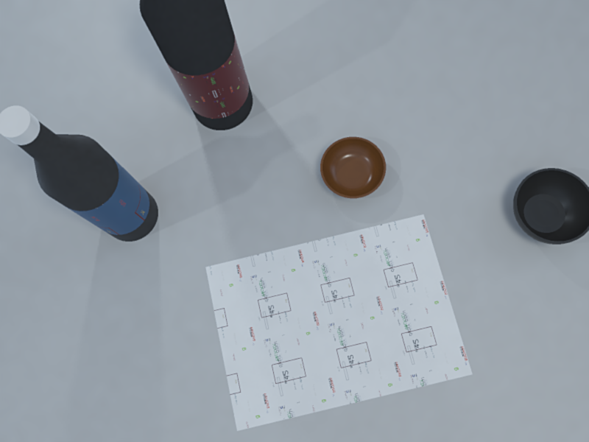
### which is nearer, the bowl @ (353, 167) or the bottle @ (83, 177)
the bottle

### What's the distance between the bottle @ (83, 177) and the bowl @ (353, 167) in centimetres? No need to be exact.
35 cm

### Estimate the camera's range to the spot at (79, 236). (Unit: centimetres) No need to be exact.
79 cm

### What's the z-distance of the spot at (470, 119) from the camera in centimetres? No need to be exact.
79 cm

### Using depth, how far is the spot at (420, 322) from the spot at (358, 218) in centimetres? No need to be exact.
16 cm

